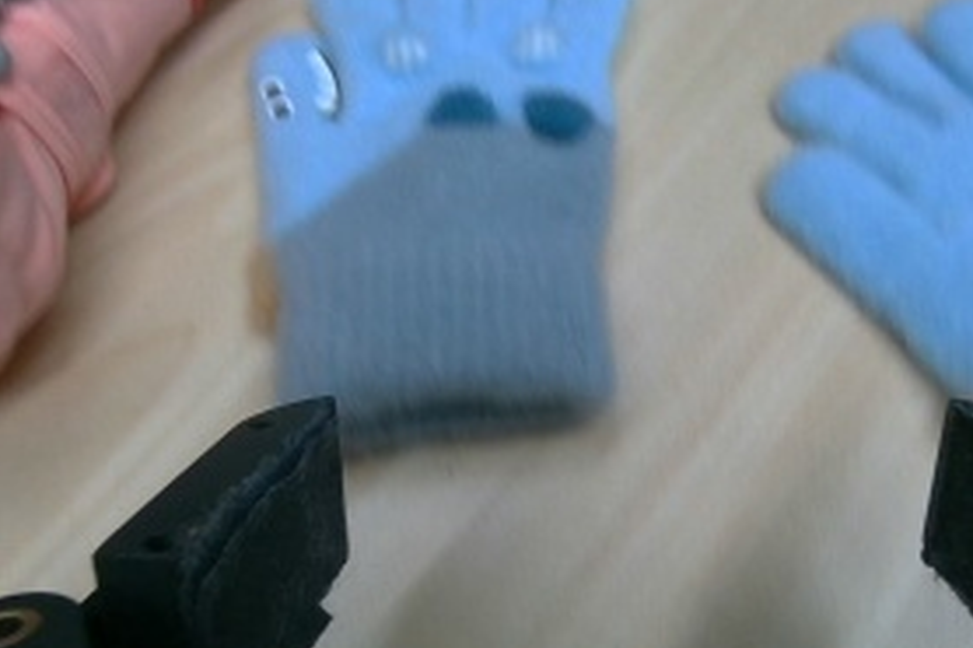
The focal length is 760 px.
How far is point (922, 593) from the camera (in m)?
0.123
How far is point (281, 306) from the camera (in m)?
0.131
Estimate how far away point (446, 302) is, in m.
0.125
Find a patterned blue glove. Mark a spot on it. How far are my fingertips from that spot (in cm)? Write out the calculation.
Where the fingertips would meet: at (635, 443), depth ≈ 11.4 cm
Patterned blue glove: at (439, 201), depth ≈ 13.6 cm
Forward = object depth − fingertip depth = 13.6 − 11.4 = 2.2 cm
Right of the fingertips ≈ -3.3 cm
Down from the fingertips ≈ -4.2 cm
Total distance = √(forward² + right² + down²) = √(2.2² + (-3.3)² + (-4.2)²) = 5.8 cm
